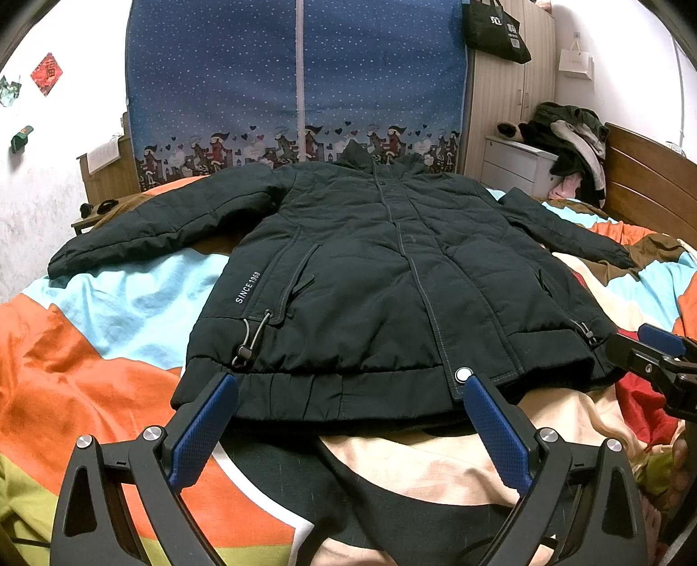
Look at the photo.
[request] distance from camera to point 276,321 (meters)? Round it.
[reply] About 0.24 meters.
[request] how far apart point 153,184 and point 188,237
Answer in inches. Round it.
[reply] About 39 inches.
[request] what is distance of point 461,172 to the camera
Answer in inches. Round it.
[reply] Roughly 52 inches.
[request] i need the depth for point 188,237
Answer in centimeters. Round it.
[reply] I'd say 37 centimeters.
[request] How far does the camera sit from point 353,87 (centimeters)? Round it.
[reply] 93 centimeters.
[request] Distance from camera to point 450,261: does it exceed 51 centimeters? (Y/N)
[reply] N
